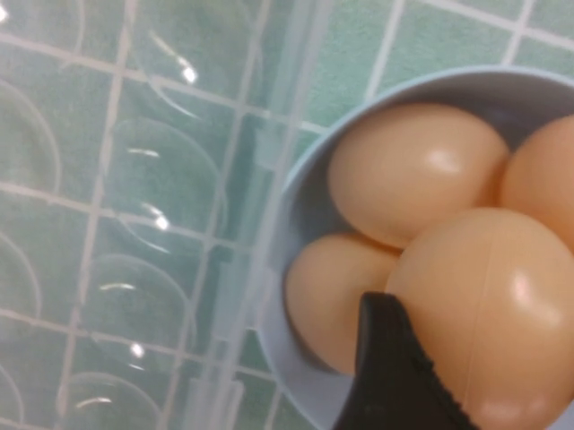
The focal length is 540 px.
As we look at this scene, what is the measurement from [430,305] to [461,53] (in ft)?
0.358

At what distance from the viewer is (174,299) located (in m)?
0.210

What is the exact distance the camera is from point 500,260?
106 mm

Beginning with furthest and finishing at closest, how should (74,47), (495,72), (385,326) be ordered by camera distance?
1. (74,47)
2. (495,72)
3. (385,326)

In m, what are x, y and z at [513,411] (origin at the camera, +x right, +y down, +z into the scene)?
(0.042, 0.036, 0.103)

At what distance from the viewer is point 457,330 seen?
10.5cm

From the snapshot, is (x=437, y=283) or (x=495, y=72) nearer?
(x=437, y=283)

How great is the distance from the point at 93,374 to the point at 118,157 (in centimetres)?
8.9

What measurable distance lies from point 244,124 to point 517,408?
0.126 m

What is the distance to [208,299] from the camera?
21.0 cm

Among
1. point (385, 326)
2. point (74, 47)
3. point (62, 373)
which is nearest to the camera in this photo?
point (385, 326)

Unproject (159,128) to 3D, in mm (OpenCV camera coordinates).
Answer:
(-45, -32, 191)

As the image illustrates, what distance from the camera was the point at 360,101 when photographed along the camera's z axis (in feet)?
0.619

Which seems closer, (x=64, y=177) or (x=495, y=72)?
(x=495, y=72)

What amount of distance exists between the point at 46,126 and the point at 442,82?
0.436ft

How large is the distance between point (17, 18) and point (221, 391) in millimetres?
155

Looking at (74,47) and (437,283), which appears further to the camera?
(74,47)

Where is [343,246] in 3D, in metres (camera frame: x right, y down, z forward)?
(0.017, 0.008, 0.166)

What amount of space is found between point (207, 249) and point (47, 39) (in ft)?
0.293

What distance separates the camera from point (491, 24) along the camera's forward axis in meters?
0.181

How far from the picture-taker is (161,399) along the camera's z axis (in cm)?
22.3

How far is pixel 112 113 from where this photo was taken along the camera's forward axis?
7.47 inches

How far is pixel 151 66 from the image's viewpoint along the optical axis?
0.186 meters
